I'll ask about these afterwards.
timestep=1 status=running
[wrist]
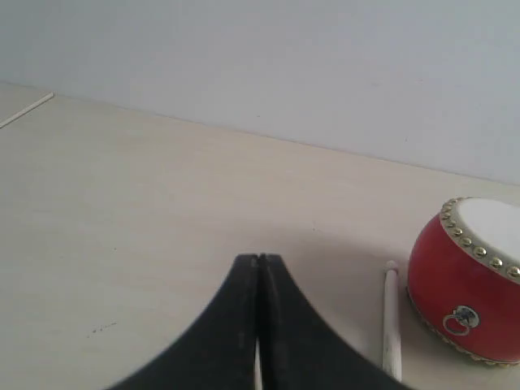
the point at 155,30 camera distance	61.6cm
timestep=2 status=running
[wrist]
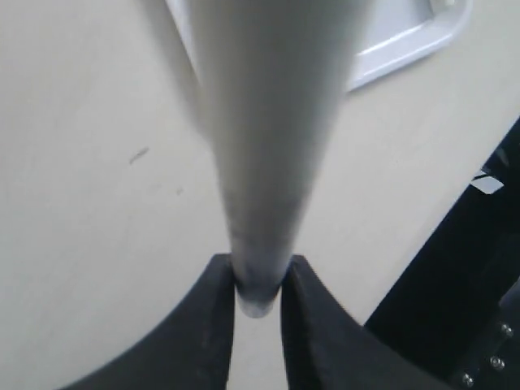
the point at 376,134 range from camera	28.1cm
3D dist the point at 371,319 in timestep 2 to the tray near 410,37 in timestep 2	21.2cm
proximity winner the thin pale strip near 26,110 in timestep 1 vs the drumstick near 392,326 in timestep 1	the drumstick
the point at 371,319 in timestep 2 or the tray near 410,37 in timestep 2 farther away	the point at 371,319 in timestep 2
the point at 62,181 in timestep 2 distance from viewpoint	22.6cm
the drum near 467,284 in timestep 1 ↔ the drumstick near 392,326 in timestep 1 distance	8.1cm
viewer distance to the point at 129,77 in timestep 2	22.5cm
